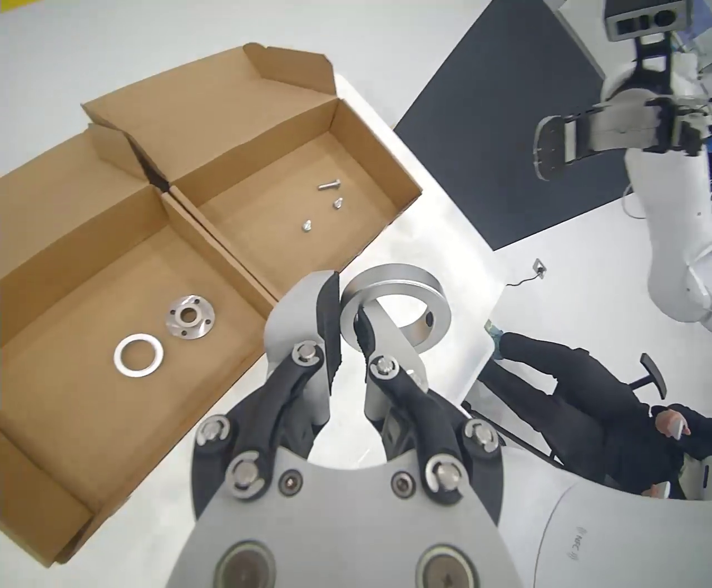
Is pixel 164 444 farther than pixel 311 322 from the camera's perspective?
Yes

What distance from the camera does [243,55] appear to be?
49.1 cm

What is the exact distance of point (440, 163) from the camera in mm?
1167

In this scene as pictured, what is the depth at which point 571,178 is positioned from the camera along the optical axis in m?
0.878

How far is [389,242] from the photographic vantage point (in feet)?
1.614

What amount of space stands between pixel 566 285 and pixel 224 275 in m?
2.497

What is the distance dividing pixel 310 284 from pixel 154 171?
31.0 cm

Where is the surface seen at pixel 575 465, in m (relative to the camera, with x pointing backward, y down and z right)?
(-0.929, 0.632, 0.864)

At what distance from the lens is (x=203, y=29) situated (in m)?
1.206

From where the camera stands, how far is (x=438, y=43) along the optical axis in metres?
2.067

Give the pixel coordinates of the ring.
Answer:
[401, 273]

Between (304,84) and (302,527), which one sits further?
(304,84)

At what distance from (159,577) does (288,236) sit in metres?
0.455

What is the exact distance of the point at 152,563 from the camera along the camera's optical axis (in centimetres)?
26.7

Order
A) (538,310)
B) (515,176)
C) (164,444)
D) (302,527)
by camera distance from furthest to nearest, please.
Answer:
(538,310) > (515,176) > (164,444) > (302,527)

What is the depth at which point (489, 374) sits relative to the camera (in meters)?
1.229

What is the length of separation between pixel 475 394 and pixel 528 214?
34.98 inches

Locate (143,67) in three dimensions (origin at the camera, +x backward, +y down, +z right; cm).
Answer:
(-105.2, -99.6, -88.3)
